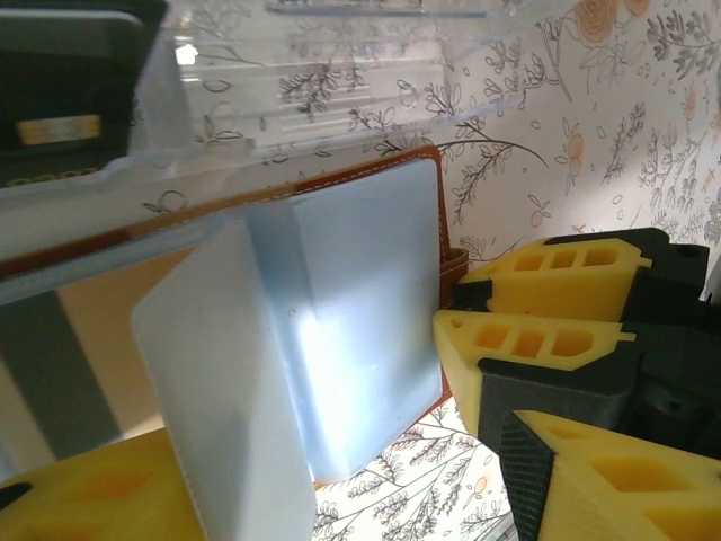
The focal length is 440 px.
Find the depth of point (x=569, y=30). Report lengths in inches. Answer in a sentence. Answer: From the viewpoint of this photo, point (x=569, y=30) is 7.4 inches away.
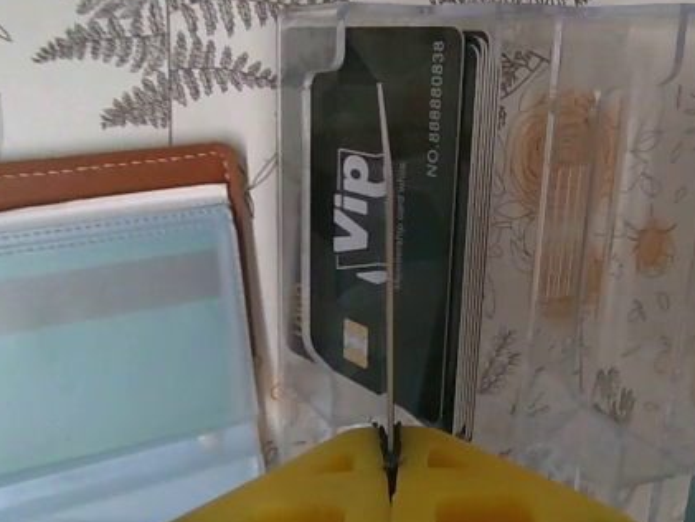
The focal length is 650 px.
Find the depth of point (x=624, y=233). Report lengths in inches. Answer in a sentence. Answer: From the viewpoint of this photo, point (x=624, y=233) is 8.5 inches away.
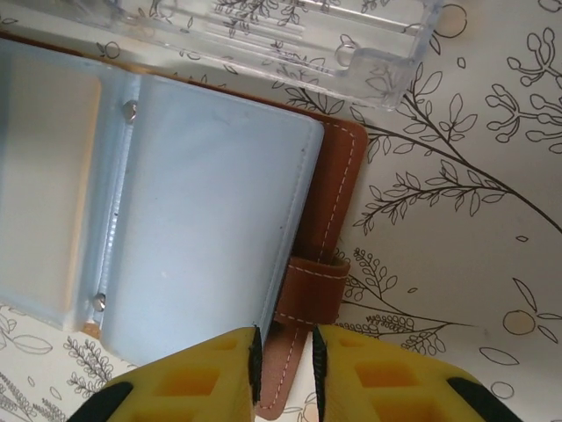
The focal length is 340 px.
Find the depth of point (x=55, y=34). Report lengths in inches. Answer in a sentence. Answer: From the viewpoint of this photo, point (x=55, y=34) is 4.8 inches away.
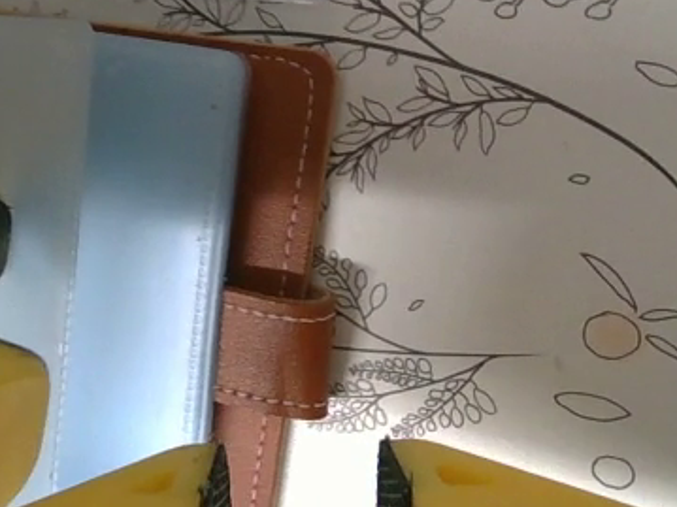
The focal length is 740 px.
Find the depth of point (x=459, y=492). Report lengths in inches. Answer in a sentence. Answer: From the viewpoint of this photo, point (x=459, y=492) is 3.0 inches away.
